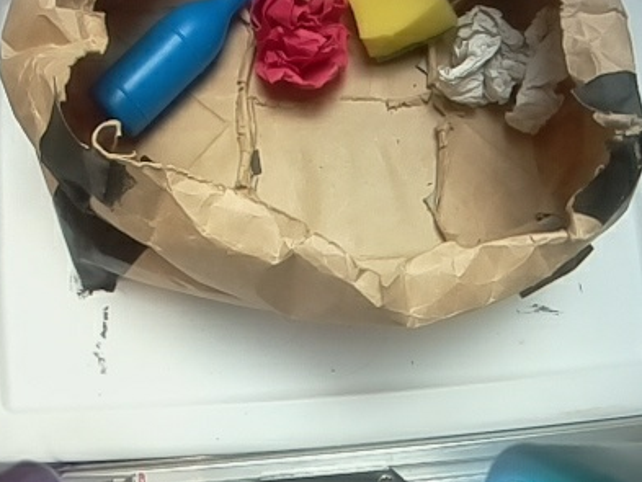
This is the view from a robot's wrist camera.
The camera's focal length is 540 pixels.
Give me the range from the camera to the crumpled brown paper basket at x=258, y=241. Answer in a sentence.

Along the camera's viewing axis, the crumpled brown paper basket at x=258, y=241 is 0.200 m out.

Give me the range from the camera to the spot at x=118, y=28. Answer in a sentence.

Along the camera's viewing axis, the spot at x=118, y=28 is 0.300 m out.

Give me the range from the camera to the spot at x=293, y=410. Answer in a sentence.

Along the camera's viewing axis, the spot at x=293, y=410 is 0.298 m out.

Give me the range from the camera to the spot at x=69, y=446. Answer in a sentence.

Along the camera's viewing axis, the spot at x=69, y=446 is 0.277 m out.

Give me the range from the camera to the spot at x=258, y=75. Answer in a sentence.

Along the camera's viewing axis, the spot at x=258, y=75 is 0.305 m out.

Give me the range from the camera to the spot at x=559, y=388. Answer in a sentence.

Along the camera's viewing axis, the spot at x=559, y=388 is 0.316 m out.

